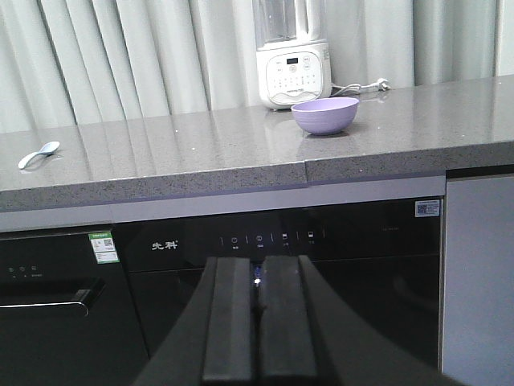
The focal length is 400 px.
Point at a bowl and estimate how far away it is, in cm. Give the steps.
Location: (322, 117)
Edges: (294, 118), (354, 114)
Size in pixels = √((354 - 294)² + (118 - 114)²) = 60 px
Physical size ≈ 11.5 cm
Distance from the camera = focal length × physical size / size in pixels = 400 × 11.5 / 60 = 76.7 cm
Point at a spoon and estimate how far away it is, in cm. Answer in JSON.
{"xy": [49, 148], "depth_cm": 97.2}
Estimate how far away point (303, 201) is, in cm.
70.1
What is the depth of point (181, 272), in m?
0.778
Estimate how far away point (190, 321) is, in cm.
8.7
